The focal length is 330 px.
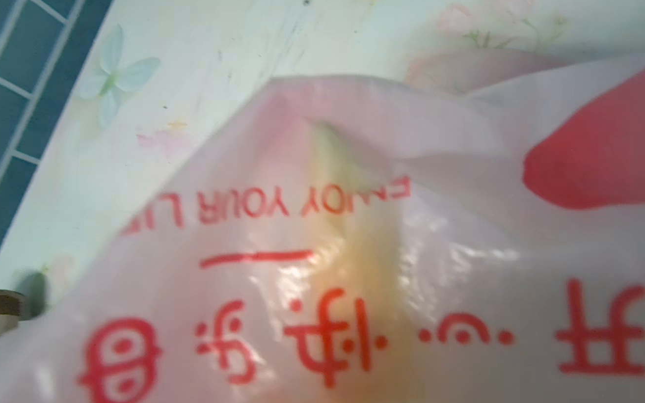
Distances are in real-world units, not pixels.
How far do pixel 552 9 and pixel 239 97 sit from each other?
249 millimetres

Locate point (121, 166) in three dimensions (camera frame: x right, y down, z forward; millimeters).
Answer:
(-199, -29, 368)

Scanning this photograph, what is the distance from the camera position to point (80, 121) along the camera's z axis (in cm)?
42.6

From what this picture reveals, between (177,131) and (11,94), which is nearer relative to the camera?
(177,131)

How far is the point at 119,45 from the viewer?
439 millimetres

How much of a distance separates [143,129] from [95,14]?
18.7 cm

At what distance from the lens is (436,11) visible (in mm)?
255

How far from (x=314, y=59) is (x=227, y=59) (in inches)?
3.87

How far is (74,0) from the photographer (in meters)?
0.446

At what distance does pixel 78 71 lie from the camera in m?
0.460

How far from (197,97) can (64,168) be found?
18.4 cm

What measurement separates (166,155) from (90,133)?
0.419 ft

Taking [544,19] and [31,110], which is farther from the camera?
[31,110]

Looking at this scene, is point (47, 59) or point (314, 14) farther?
point (47, 59)

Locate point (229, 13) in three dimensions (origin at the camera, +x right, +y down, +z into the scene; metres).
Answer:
(-0.088, -0.170, 0.367)

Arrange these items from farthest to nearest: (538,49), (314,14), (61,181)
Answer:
(61,181)
(314,14)
(538,49)

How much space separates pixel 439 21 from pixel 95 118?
37.5 cm

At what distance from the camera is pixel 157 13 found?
1.390ft

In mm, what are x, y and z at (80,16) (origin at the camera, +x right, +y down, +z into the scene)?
(-275, -195, 452)

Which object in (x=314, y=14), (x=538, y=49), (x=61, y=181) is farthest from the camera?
(x=61, y=181)

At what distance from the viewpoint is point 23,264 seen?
15.39 inches

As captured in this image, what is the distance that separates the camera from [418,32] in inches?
10.09

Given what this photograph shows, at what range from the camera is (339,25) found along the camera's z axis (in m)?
0.295
